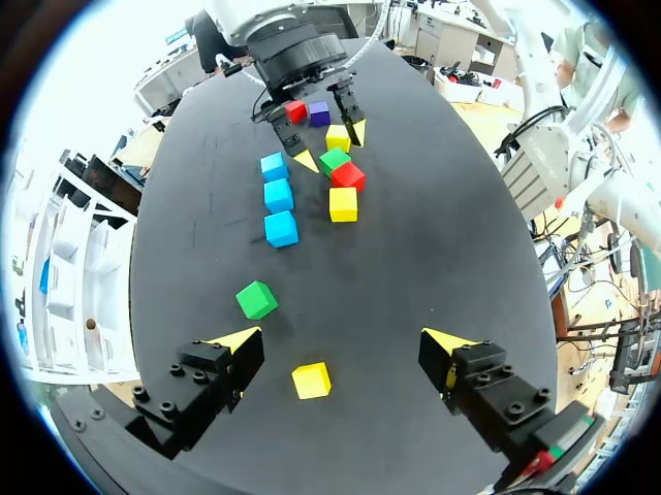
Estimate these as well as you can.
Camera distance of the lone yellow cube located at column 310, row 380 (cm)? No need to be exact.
about 18 cm
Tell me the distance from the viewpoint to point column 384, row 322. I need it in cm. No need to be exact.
about 22 cm
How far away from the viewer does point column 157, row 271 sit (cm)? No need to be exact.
about 26 cm
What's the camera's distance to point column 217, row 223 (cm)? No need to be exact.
about 28 cm
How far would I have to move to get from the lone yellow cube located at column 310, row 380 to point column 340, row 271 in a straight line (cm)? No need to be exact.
about 12 cm
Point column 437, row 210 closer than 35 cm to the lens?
yes
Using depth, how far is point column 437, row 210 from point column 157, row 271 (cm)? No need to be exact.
about 43 cm
